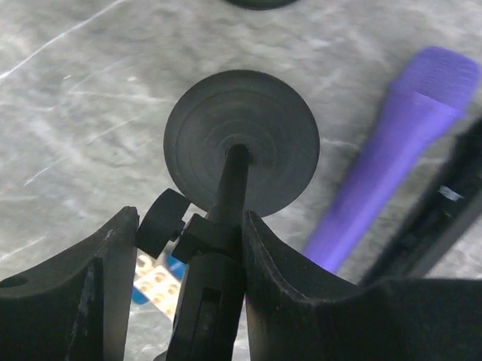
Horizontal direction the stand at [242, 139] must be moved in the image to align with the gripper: left.
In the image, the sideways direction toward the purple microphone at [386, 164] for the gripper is right.
